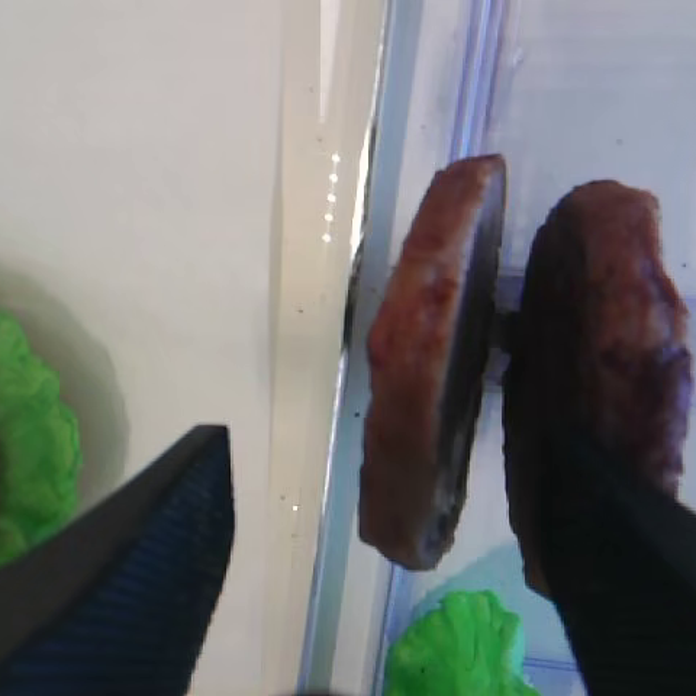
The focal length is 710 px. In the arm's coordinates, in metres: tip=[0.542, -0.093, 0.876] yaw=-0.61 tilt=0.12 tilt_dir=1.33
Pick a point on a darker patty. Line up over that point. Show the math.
Darker patty: at (602, 361)
Going straight down, the gripper lands at: (385, 471)
Gap right in the image ≈ 0.036 m
Gap up in the image ≈ 0.020 m
Image right, in the arm's axes = (cos(yaw), sin(yaw)) = (cos(-0.61), sin(-0.61)) = (0.820, -0.573)
Image up, in the arm's axes = (-sin(yaw), cos(yaw)) = (0.573, 0.820)
Move = gap right × image right + gap up × image up = 0.036 × (0.820, -0.573) + 0.020 × (0.573, 0.820) = (0.041, -0.004) m
New position = tip + move = (0.542, -0.093) + (0.041, -0.004) = (0.583, -0.097) m
Distance to move = √(0.041² + (-0.004)²) = 0.041 m
Lined up already (within 0.02 m)? 0.041 ≥ 0.02, so no
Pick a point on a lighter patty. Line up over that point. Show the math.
Lighter patty: at (422, 408)
Going straight down, the gripper lands at: (385, 471)
Gap right in the image ≈ 0.007 m
Gap up in the image ≈ 0.013 m
Image right, in the arm's axes = (cos(yaw), sin(yaw)) = (cos(-0.61), sin(-0.61)) = (0.820, -0.573)
Image up, in the arm's axes = (-sin(yaw), cos(yaw)) = (0.573, 0.820)
Move = gap right × image right + gap up × image up = 0.007 × (0.820, -0.573) + 0.013 × (0.573, 0.820) = (0.013, 0.007) m
New position = tip + move = (0.542, -0.093) + (0.013, 0.007) = (0.555, -0.086) m
Distance to move = √(0.013² + 0.007²) = 0.015 m
Lined up already (within 0.02 m)? 0.015 < 0.02, so yes
